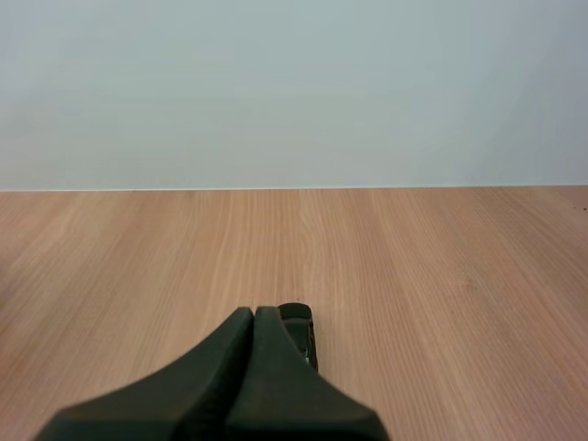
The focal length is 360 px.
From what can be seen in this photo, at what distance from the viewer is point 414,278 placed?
0.31 metres

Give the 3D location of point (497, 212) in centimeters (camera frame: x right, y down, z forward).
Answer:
(22.3, -1.3, 39.2)

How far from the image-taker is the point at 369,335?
0.26 metres

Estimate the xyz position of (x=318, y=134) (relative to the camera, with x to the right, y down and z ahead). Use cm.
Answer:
(2.4, -9.9, 39.4)

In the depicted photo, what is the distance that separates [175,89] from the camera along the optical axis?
36.2 centimetres

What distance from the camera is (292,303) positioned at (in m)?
0.27

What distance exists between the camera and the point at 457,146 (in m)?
0.41

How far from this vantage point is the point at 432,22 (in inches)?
12.97

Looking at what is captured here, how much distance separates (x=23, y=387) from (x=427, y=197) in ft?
1.33

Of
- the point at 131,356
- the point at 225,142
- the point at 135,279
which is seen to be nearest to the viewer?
the point at 131,356

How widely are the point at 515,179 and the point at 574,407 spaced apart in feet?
0.95

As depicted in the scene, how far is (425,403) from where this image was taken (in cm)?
22.0

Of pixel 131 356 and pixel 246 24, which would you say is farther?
pixel 246 24

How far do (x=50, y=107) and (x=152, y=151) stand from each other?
0.357ft

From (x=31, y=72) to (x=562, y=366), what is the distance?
0.52 metres

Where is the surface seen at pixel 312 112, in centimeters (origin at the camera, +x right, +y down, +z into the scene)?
(1.8, -11.9, 37.9)

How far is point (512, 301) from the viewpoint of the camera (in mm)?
287

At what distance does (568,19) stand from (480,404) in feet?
1.16

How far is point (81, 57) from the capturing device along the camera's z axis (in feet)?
1.12

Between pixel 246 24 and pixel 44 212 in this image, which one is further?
pixel 44 212

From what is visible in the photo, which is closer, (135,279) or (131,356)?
(131,356)

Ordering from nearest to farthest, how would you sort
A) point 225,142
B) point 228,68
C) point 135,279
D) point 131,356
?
point 131,356, point 135,279, point 228,68, point 225,142

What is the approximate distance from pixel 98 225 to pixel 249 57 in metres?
0.23
